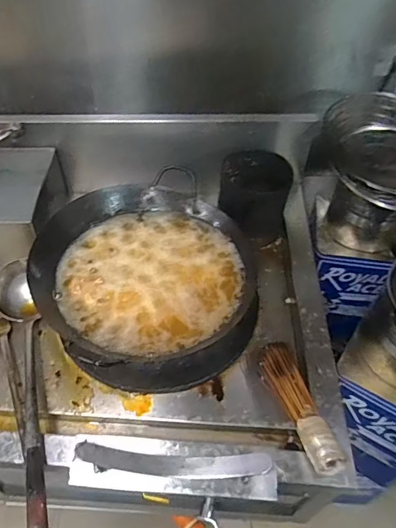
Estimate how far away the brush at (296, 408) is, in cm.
76.3
